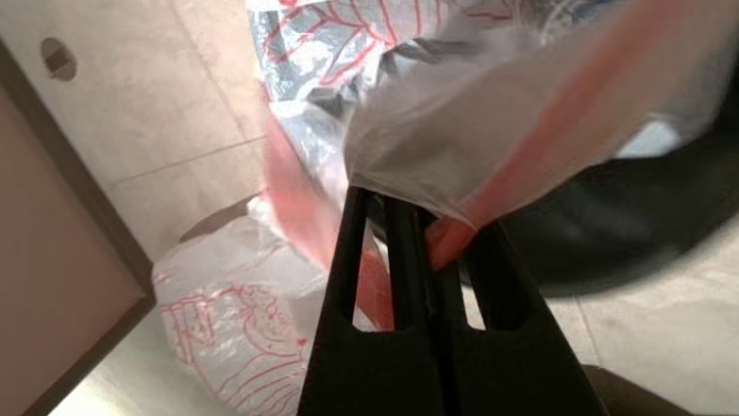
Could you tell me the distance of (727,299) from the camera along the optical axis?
580 mm

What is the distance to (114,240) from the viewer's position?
0.87m

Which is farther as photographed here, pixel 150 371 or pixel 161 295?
pixel 150 371

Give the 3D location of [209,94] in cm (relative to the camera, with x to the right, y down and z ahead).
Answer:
(-19.1, -13.5, 70.9)

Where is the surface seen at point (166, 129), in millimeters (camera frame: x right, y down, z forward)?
(-262, -101, 770)

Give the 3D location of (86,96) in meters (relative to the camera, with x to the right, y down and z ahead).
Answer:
(-0.383, -0.151, 0.800)

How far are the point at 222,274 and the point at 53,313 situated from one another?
0.831 feet

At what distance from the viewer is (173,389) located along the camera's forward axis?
109.8 cm

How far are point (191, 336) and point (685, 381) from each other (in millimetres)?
578

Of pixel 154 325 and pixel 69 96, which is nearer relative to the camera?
pixel 69 96

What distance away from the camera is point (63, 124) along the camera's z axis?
2.764 feet

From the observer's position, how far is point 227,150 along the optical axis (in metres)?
0.74

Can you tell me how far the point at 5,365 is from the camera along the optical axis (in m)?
0.74

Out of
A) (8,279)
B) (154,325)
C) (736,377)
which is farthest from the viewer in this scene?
(154,325)

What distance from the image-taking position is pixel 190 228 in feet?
2.78

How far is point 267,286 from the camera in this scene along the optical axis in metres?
0.71

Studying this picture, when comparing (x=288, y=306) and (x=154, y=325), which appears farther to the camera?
(x=154, y=325)

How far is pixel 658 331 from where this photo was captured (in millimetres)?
630

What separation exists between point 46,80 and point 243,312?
0.42m

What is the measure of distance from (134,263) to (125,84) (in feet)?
0.91

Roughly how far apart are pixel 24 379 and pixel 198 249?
277 mm

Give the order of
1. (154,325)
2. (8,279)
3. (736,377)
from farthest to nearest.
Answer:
(154,325) > (8,279) > (736,377)

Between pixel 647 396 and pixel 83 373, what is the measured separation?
70.1 cm
